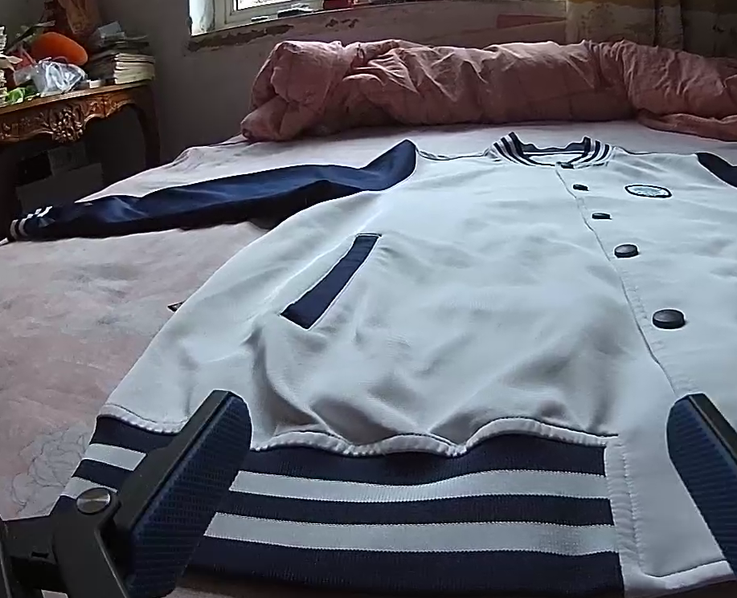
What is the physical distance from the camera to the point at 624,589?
10.5 centimetres

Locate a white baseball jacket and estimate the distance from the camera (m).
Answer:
(498, 278), 0.320 m

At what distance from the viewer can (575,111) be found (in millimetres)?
1051

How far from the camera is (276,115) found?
1100 millimetres

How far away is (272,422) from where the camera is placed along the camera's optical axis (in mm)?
199

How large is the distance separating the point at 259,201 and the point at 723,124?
3.003 ft

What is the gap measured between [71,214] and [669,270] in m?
0.679

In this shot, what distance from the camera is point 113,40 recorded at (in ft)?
4.282

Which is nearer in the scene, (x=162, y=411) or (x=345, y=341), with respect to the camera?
(x=162, y=411)

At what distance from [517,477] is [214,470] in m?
0.096

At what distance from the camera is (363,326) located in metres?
0.273

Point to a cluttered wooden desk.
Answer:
(32, 118)

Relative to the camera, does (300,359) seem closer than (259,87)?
Yes

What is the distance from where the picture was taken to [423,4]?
4.233ft

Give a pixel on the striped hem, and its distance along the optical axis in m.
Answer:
[410,504], 0.149 m

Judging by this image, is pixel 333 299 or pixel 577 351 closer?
pixel 577 351

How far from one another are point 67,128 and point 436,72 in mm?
1005

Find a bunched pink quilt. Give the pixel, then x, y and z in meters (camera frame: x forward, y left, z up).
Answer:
(538,86), at (1.044, -0.394, 0.505)

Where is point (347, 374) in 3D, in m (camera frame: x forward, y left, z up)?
(0.222, 0.010, -0.034)

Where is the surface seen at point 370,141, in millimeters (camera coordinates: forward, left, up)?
(970, 2, 318)

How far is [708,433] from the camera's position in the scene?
3.12 inches
